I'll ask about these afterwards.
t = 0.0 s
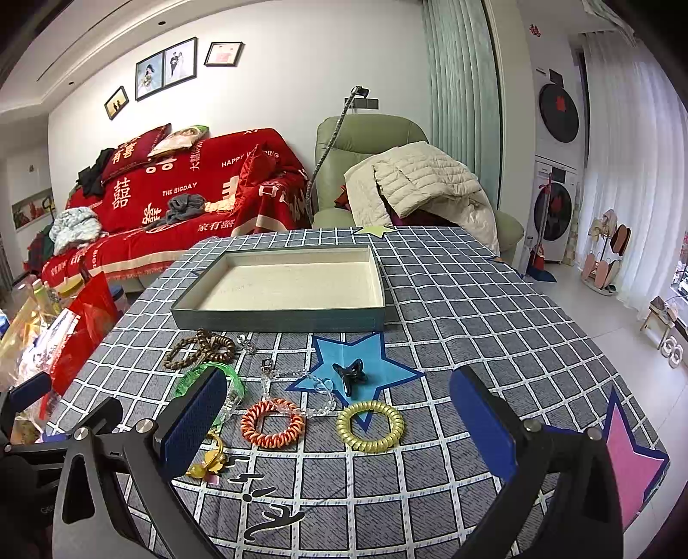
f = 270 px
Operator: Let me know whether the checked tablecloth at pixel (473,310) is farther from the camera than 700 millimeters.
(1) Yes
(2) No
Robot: (2)
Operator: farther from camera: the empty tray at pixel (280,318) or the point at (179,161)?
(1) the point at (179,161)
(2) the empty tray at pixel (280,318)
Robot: (1)
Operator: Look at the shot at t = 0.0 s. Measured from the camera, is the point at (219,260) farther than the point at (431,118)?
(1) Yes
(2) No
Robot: (2)
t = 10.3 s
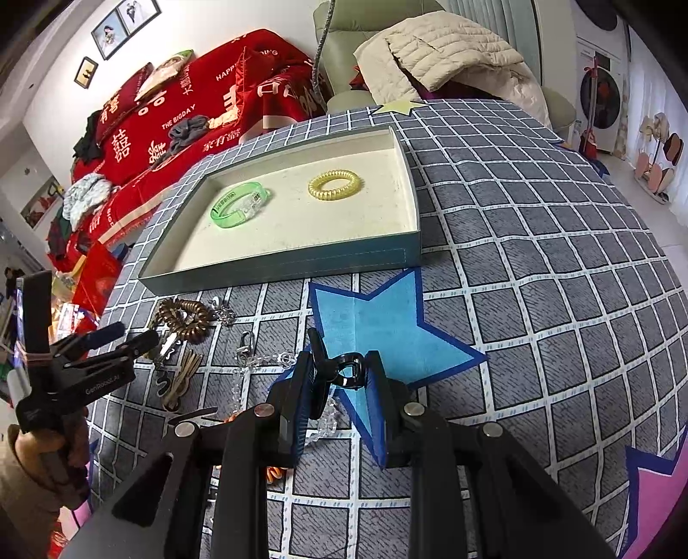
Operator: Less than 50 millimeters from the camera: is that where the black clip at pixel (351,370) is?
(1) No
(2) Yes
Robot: (1)
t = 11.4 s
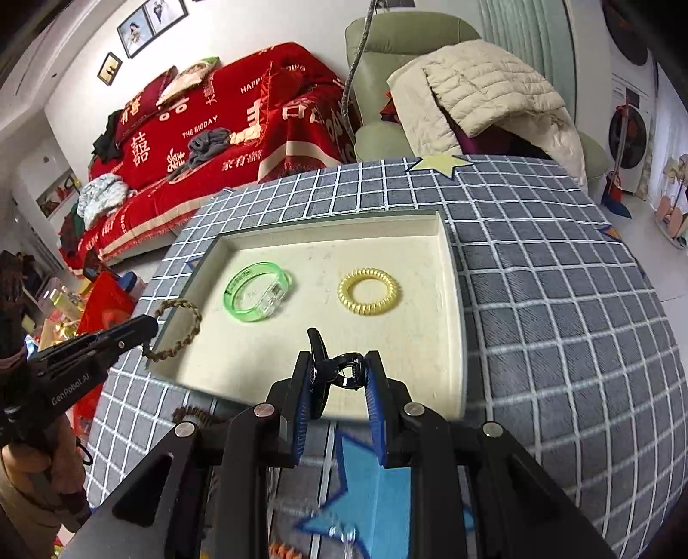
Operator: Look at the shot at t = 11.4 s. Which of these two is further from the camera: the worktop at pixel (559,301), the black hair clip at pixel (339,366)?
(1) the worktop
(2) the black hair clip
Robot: (1)
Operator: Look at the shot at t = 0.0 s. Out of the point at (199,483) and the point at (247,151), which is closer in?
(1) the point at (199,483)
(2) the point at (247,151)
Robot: (1)
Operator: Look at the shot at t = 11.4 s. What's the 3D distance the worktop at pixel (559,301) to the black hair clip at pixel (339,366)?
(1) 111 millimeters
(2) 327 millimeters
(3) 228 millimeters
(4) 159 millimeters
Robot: (3)
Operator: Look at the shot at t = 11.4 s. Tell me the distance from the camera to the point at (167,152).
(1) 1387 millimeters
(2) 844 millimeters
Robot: (1)
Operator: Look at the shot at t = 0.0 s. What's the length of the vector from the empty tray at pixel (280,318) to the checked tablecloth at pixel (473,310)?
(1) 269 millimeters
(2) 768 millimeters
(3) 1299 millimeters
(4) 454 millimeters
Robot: (1)
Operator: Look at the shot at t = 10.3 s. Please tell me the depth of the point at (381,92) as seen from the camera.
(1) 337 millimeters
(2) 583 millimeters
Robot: (2)
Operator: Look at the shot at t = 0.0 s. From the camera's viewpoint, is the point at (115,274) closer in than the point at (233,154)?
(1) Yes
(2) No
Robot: (1)
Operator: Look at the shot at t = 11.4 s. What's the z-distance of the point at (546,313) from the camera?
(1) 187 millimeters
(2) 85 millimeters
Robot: (1)
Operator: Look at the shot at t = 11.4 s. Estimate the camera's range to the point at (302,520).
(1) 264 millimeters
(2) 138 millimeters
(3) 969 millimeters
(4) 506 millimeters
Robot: (2)
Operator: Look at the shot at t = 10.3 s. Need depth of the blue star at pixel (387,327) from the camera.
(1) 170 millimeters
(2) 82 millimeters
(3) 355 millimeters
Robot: (1)
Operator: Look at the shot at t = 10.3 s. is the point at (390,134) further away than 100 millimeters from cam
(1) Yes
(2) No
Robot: (1)
